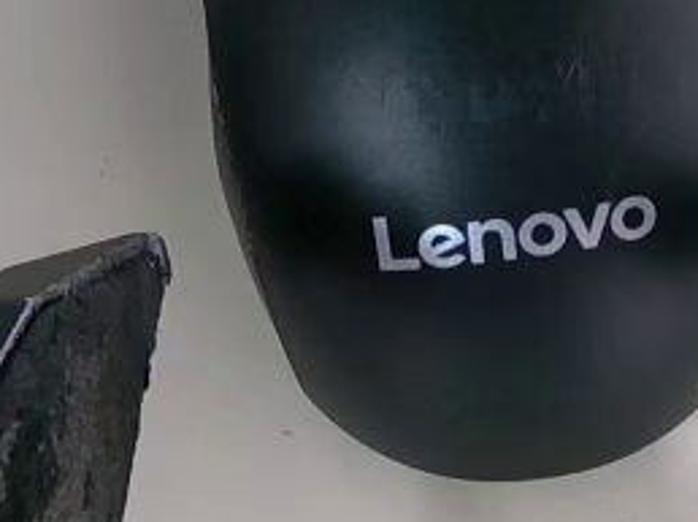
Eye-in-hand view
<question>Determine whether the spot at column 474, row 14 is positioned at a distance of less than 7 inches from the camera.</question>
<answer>yes</answer>
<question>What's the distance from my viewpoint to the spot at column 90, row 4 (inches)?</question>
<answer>5.3 inches</answer>
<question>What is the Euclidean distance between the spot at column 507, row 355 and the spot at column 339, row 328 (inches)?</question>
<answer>0.7 inches</answer>
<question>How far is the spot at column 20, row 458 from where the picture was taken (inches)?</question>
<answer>2.7 inches</answer>
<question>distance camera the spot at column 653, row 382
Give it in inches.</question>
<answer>4.3 inches</answer>
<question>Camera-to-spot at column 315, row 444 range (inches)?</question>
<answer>4.9 inches</answer>
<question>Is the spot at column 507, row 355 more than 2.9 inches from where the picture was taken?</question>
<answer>yes</answer>
